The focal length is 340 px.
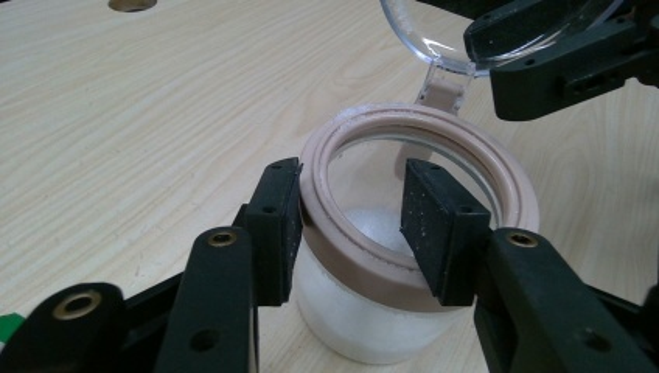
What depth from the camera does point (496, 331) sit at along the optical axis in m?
0.065

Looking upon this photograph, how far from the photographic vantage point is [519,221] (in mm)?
104

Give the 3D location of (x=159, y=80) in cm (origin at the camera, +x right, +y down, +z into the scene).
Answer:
(-14.3, -9.0, 28.4)

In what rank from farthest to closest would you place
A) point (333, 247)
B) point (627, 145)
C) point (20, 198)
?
point (627, 145)
point (20, 198)
point (333, 247)

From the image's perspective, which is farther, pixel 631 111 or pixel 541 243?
pixel 631 111

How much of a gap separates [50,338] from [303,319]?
0.128 meters

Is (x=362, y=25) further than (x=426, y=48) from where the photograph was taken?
Yes

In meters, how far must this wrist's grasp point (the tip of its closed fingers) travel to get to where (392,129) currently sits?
0.041

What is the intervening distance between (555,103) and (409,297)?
0.083 meters

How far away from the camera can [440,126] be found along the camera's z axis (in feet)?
0.428

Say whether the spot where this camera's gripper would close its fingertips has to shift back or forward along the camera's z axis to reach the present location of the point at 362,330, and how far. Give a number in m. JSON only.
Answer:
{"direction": "forward", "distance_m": 0.024}

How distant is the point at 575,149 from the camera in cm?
27.2

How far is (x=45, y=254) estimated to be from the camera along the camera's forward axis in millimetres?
179

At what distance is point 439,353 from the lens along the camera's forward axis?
0.536ft

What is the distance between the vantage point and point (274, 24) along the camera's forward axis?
0.363m

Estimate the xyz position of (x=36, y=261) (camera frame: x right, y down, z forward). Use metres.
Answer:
(-0.154, 0.040, 0.176)

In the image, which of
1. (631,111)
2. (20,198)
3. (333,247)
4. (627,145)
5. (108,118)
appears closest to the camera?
(333,247)

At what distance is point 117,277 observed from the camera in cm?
17.4

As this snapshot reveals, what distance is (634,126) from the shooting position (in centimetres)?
30.0

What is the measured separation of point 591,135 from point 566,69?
0.769 ft

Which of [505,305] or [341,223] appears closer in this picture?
[505,305]

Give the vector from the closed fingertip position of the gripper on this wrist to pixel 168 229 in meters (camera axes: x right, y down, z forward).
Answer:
(-0.103, 0.019, 0.082)

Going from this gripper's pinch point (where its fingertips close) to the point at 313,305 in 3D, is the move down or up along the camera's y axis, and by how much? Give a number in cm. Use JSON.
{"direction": "down", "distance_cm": 4.7}

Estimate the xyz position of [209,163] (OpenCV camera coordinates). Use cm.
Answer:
(-8.1, -1.5, 22.9)

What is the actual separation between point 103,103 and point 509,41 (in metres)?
0.278

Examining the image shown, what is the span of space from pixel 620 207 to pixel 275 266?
10.61 inches

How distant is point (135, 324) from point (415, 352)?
0.430ft
